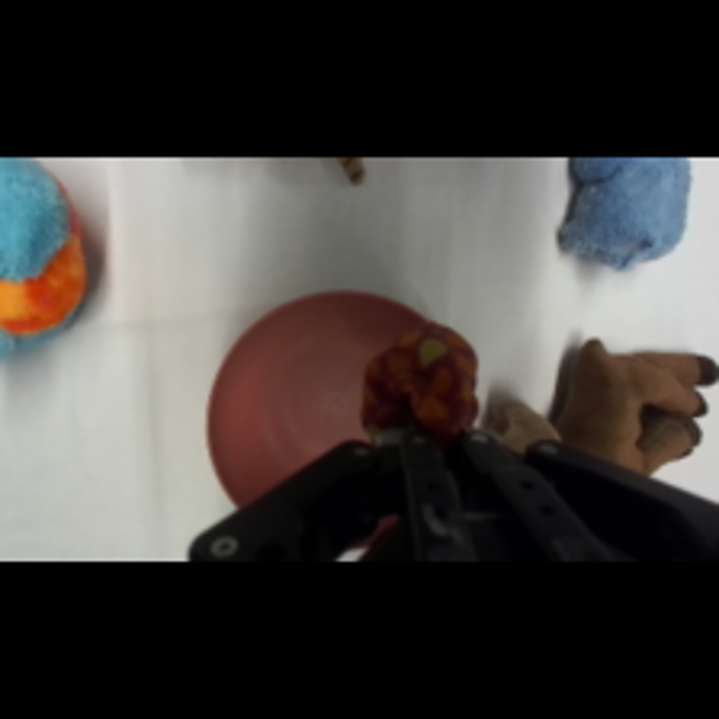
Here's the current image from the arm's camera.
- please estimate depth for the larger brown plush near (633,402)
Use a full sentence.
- The larger brown plush near (633,402) sits 295 mm from the camera.
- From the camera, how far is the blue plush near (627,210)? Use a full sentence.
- The camera's distance to the blue plush near (627,210) comes out to 270 mm.
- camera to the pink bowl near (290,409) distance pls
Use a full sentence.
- The range from the camera to the pink bowl near (290,409) is 298 mm.
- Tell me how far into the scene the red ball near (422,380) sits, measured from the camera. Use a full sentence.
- The red ball near (422,380) lies at roughly 140 mm from the camera.
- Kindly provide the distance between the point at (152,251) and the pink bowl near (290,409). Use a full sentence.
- As the crow flies, the point at (152,251) to the pink bowl near (290,409) is 153 mm.
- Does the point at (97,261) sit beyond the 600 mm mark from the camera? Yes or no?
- No
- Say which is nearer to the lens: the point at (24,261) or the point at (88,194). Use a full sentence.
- Of the point at (88,194) and the point at (24,261), the one nearer the lens is the point at (24,261).
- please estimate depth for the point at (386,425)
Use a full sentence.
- Looking through the camera, the point at (386,425) is about 144 mm away.
